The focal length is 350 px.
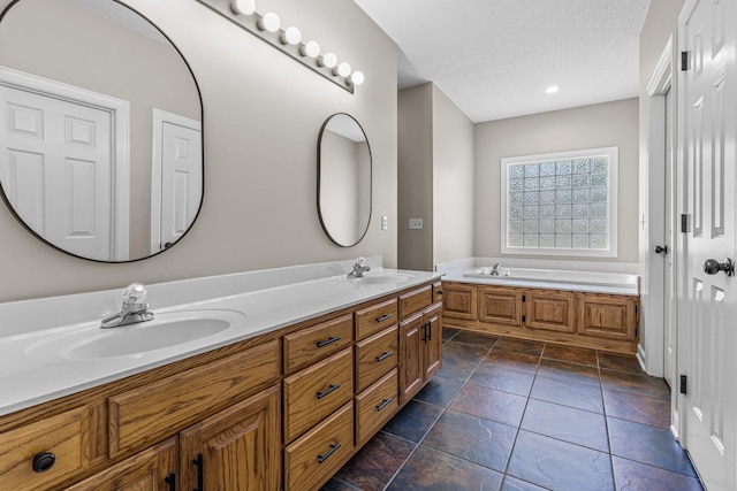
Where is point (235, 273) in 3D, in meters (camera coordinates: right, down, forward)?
(-0.61, 0.13, 1.59)

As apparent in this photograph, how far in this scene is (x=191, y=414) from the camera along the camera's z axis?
2.90ft

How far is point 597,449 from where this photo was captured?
5.54ft

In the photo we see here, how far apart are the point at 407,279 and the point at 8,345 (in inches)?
67.2

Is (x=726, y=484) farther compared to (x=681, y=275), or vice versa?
(x=681, y=275)

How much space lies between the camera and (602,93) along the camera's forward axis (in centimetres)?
384

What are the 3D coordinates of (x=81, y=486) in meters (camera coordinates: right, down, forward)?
(-0.57, 0.48, 0.69)

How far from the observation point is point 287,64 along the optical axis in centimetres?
188

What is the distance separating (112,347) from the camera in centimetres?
102

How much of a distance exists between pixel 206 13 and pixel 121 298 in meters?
1.22

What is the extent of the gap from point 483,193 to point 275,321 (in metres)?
4.30

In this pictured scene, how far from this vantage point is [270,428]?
110 centimetres

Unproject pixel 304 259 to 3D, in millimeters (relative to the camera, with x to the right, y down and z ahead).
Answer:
(-366, 79, 1996)

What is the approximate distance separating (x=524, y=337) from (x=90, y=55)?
12.0 feet

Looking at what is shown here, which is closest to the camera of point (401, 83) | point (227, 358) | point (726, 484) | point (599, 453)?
point (227, 358)

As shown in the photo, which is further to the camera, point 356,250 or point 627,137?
point 627,137

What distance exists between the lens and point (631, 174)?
13.1 ft

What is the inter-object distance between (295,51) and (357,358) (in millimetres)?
1654

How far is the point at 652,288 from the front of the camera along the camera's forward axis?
251 centimetres

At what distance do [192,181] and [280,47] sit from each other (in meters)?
0.91

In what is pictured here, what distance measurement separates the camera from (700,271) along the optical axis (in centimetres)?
145

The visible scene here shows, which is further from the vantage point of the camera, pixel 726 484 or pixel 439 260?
pixel 439 260

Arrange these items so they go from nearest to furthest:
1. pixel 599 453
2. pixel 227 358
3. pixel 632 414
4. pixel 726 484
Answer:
1. pixel 227 358
2. pixel 726 484
3. pixel 599 453
4. pixel 632 414
